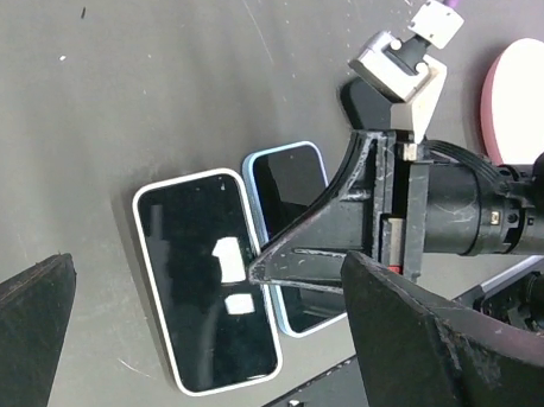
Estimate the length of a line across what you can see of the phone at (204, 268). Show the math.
Physical size ≈ 15.8 cm
Endpoints: (183, 177), (232, 388)
Size in the image = sqrt((232 - 183)^2 + (388 - 177)^2) = 217 px
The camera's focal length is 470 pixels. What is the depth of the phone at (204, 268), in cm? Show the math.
Depth = focal length * physical size / size in the image = 470 * 15.8 / 217 = 34.2 cm
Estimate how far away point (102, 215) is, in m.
0.313
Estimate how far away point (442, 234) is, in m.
0.271
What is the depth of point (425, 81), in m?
0.266
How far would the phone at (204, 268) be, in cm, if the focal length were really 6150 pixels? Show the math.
Depth = focal length * physical size / size in the image = 6150 * 15.8 / 217 = 447.8 cm
